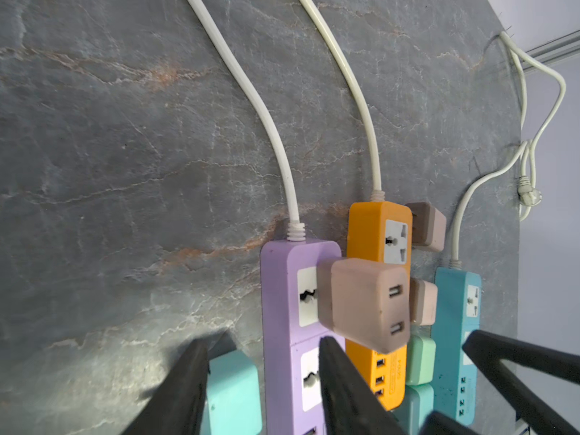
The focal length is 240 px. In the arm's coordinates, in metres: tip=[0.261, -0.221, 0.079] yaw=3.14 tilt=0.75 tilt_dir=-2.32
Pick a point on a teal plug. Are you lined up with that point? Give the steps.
Teal plug: pixel (233, 406)
Going straight down, the gripper lands at: (197, 308)
Gap right in the image ≈ 0.012 m
Gap up in the image ≈ -0.045 m
Image right, in the arm's axes = (cos(yaw), sin(yaw)) = (cos(3.14), sin(3.14)) = (-1.000, 0.002)
Image up, in the arm's axes = (-sin(yaw), cos(yaw)) = (-0.002, -1.000)
Move = gap right × image right + gap up × image up = 0.012 × (-1.000, 0.002) + (-0.045) × (-0.002, -1.000) = (-0.012, 0.045) m
Target = tip + move = (0.261, -0.221) + (-0.012, 0.045) = (0.249, -0.176) m
Length of the move = √((-0.012)² + 0.045²) = 0.047 m
Lined up (within 0.02 m)? 0.047 ≥ 0.02, so no
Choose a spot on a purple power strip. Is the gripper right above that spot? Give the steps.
Purple power strip: pixel (291, 342)
Going straight down, the gripper lands at: (197, 308)
Gap right in the image ≈ 0.049 m
Gap up in the image ≈ -0.019 m
Image right, in the arm's axes = (cos(yaw), sin(yaw)) = (cos(3.14), sin(3.14)) = (-1.000, 0.002)
Image up, in the arm's axes = (-sin(yaw), cos(yaw)) = (-0.002, -1.000)
Move = gap right × image right + gap up × image up = 0.049 × (-1.000, 0.002) + (-0.019) × (-0.002, -1.000) = (-0.049, 0.019) m
Target = tip + move = (0.261, -0.221) + (-0.049, 0.019) = (0.212, -0.202) m
Length of the move = √((-0.049)² + 0.019²) = 0.053 m
Lined up (within 0.02 m)? 0.053 ≥ 0.02, so no
